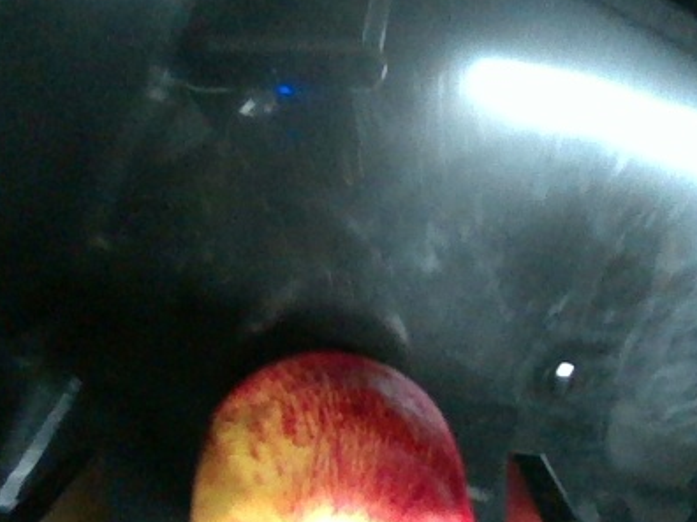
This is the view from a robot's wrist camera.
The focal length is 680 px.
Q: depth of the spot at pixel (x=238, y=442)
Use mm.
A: 158 millimeters
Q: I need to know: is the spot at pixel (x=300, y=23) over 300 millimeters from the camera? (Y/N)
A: N
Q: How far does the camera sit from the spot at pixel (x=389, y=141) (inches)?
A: 7.5 inches
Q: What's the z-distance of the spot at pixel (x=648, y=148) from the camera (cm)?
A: 19.7 centimeters
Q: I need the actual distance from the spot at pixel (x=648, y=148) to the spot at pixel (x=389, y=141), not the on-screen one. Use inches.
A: 3.0 inches
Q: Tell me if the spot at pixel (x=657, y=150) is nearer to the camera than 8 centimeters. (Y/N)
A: N
